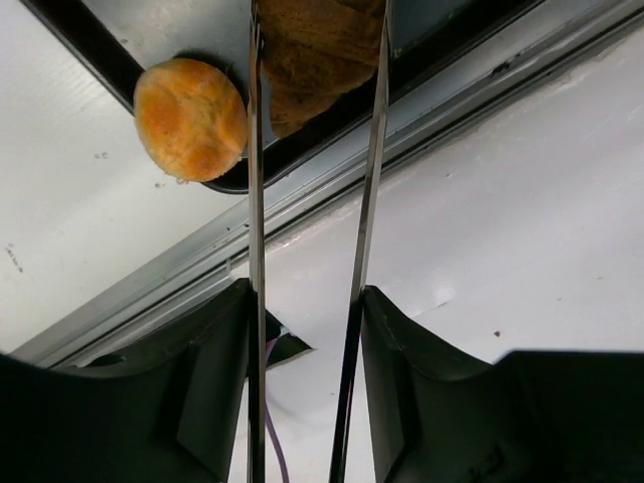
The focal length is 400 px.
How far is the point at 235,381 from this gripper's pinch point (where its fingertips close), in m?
0.043

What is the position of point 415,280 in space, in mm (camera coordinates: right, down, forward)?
(82, 31, 348)

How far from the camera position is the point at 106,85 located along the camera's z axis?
0.219 metres

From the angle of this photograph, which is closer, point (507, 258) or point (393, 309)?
point (393, 309)

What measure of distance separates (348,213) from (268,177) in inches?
2.84

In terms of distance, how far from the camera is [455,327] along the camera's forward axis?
392mm

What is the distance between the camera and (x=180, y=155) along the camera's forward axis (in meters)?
0.214

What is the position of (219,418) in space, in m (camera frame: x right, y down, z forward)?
(-0.027, 0.045, 0.103)

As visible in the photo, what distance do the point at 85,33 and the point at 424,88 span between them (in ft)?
0.646

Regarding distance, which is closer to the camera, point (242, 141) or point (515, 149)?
point (242, 141)

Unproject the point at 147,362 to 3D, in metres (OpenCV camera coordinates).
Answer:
(-0.032, 0.021, 0.072)

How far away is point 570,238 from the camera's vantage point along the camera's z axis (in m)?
0.334

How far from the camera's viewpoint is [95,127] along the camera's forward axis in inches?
9.96

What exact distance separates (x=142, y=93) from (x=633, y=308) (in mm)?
477

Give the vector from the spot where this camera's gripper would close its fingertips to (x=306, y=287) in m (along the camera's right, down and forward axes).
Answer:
(-0.007, 0.020, 0.193)

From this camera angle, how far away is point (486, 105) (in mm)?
261

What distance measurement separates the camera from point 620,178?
0.302 meters

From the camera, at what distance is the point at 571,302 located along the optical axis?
384 mm

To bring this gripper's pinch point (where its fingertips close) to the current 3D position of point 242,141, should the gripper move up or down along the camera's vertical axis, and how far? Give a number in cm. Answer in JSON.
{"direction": "up", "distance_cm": 7.9}

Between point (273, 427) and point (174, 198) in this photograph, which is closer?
point (174, 198)

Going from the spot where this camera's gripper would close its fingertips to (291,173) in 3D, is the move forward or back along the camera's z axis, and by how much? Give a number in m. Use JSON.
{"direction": "forward", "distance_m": 0.131}

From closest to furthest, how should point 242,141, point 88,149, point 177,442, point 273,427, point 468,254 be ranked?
point 177,442 → point 242,141 → point 88,149 → point 468,254 → point 273,427

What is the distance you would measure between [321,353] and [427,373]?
0.347 metres

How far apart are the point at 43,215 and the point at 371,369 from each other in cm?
28.4

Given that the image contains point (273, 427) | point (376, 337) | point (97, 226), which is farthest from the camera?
point (273, 427)

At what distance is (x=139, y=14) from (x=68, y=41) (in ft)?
0.132

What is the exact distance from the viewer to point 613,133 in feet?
0.914
